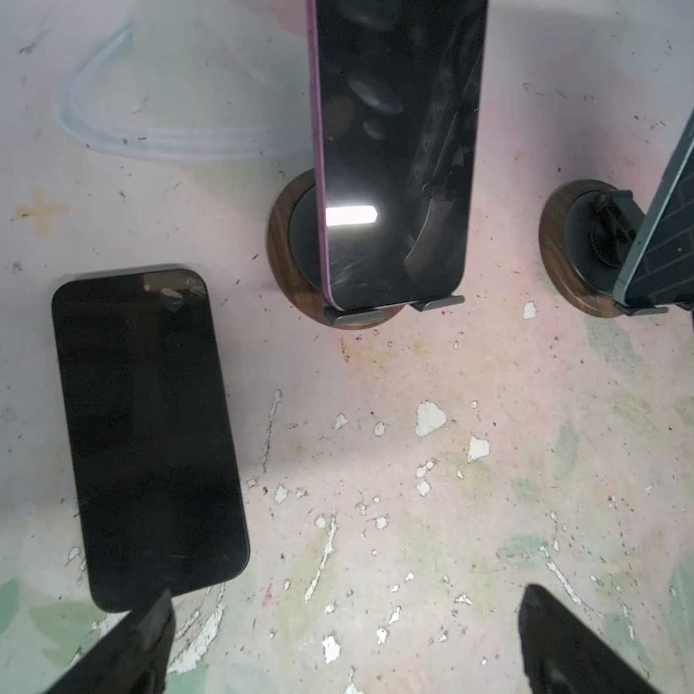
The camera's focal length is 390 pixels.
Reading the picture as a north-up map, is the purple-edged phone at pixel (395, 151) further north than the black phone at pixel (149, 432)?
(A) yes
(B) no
A

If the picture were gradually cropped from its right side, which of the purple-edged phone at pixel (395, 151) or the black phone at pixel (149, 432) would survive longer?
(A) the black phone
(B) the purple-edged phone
A

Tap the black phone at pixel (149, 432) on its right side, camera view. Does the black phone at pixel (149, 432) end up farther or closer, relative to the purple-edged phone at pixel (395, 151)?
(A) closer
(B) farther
B

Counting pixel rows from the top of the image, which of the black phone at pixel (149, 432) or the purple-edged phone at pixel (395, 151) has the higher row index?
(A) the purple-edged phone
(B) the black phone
B

